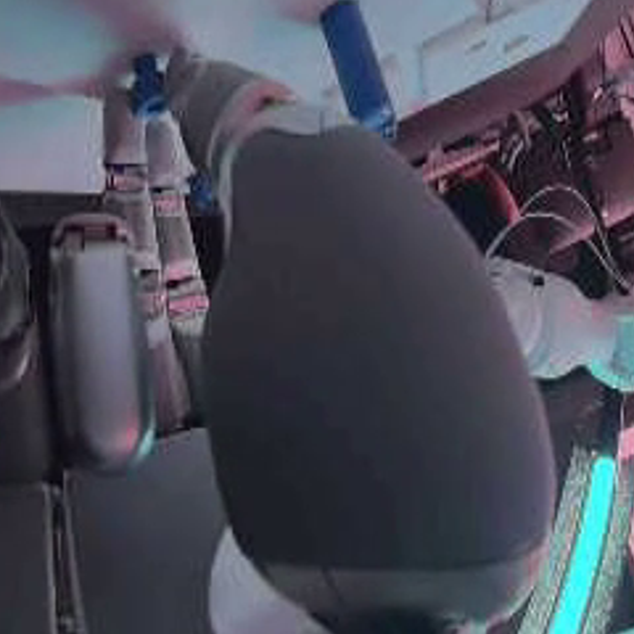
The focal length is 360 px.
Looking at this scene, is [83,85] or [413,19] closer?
[83,85]

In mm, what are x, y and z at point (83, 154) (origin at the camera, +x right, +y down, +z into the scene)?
(-128, -68, 157)

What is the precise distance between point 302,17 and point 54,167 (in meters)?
0.154

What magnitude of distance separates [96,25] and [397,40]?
0.529 ft

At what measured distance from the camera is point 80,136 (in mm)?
137

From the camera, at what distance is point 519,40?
0.227m

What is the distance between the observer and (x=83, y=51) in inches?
3.35

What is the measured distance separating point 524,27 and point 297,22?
0.194m

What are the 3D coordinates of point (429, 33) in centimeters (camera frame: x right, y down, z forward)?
(7.3, -13.0, 18.0)

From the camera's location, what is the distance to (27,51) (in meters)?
0.072

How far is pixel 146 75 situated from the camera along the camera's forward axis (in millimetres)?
99

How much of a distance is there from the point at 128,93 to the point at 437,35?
0.182 metres

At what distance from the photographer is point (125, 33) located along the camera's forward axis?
87 mm

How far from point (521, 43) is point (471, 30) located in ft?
0.326

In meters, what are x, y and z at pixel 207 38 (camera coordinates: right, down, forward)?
(-0.038, -0.081, 0.108)

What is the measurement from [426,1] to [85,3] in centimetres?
15.6

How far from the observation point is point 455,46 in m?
0.193

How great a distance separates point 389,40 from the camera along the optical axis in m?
0.172

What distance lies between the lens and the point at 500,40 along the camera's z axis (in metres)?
0.210
